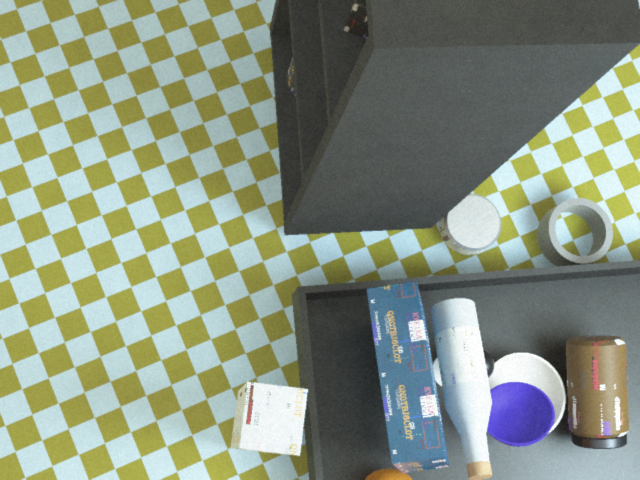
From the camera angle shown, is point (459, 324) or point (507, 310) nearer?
point (459, 324)

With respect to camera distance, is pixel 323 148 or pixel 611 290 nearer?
pixel 323 148

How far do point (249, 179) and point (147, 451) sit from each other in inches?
15.85

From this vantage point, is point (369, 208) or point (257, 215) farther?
point (257, 215)

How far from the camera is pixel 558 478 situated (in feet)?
4.557

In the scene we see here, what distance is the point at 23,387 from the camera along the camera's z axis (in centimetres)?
132.0

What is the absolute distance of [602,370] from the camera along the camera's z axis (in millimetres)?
1329

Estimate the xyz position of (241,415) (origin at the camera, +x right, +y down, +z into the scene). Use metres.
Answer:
(-0.094, 0.210, 1.185)

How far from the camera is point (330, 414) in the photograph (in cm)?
136.4

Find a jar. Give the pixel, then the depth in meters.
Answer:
[597, 391], 1.331 meters

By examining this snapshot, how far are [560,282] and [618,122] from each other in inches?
10.72

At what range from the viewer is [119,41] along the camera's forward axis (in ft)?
4.709

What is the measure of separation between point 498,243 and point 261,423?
1.609ft

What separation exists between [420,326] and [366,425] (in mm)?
234

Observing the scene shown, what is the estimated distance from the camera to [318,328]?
4.548 feet

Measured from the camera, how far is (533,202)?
147.1 cm

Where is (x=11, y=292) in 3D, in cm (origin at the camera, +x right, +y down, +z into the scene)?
(-41.8, 7.1, 134.3)

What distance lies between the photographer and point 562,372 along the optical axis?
1.421m
